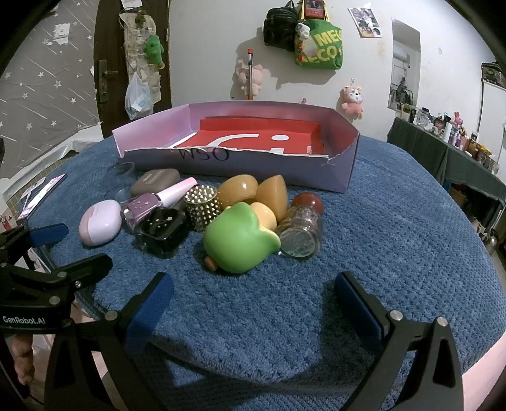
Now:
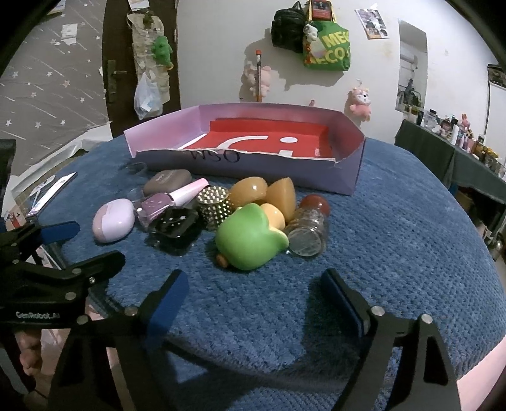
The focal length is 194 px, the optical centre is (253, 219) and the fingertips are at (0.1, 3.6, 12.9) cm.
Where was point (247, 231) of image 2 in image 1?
[237, 232]
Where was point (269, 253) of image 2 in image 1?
[260, 254]
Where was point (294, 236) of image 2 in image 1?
[287, 236]
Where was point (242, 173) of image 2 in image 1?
[232, 172]
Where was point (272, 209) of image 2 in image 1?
[263, 208]
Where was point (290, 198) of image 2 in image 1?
[282, 197]
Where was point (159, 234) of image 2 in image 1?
[145, 236]
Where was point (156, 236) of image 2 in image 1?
[142, 238]
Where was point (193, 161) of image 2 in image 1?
[181, 160]
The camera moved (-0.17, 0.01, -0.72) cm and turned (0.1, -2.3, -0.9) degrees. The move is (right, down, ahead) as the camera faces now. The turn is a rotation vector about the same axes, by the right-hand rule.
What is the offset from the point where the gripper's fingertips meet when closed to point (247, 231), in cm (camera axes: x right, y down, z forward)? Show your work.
In image 1: (237, 232)
Lens distortion: small
With the camera's turn undone = (237, 232) rotated by (-0.1, 2.3, 0.9) degrees = (245, 232)
Shift in x = 245 - 247 = -2 px, too small to triangulate
Depth by eye ≈ 11.8 cm
Right of the camera = (x - centre x) × depth / focal length = (247 - 253) × 11.8 / 194 = -0.4 cm
Down from the camera = (y - centre y) × depth / focal length = (231 - 219) × 11.8 / 194 = 0.7 cm
Offset = (right, down, depth) - fingertips = (-0.4, 0.7, 11.8) - (0.1, 3.6, 12.9) = (-0.5, -2.9, -1.1) cm
Would the fingertips close on that exact spot? no
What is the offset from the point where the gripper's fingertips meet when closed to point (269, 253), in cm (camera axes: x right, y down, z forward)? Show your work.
In image 1: (260, 254)
Lens distortion: small
With the camera's turn undone = (260, 254) rotated by (-0.1, 2.3, 0.9) degrees = (267, 255)
Shift in x = 267 - 269 = -2 px, too small to triangulate
Depth by eye ≈ 12.1 cm
Right of the camera = (x - centre x) × depth / focal length = (269 - 253) × 12.1 / 194 = 1.0 cm
Down from the camera = (y - centre y) × depth / focal length = (253 - 219) × 12.1 / 194 = 2.1 cm
Offset = (right, down, depth) - fingertips = (1.0, 2.1, 12.1) - (0.1, 3.6, 12.9) = (0.9, -1.5, -0.8) cm
Would the fingertips close on that exact spot? maybe
